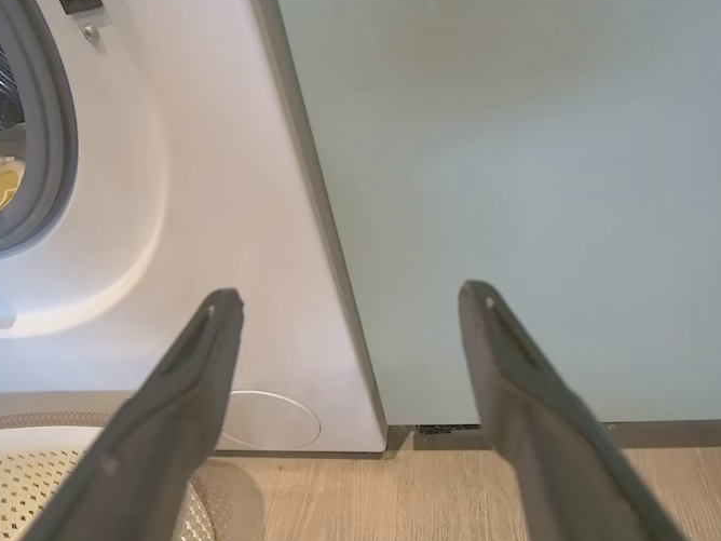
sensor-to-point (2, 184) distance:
40.7 cm
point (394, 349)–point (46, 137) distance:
28.8 cm
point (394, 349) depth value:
42.0 cm
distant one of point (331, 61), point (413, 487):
point (413, 487)
